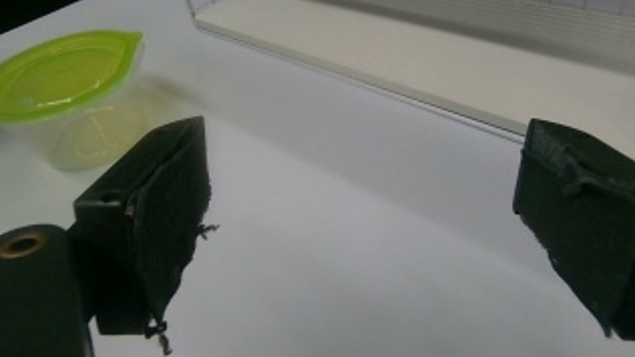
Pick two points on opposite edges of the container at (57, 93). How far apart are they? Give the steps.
Physical span ≈ 9.4 cm
Opposite edges: (53, 40), (59, 167)
Apparent span = √((59 - 53)² + (167 - 40)²) = 127 px
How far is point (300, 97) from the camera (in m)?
0.336
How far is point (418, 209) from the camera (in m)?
0.244
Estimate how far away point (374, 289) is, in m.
0.212
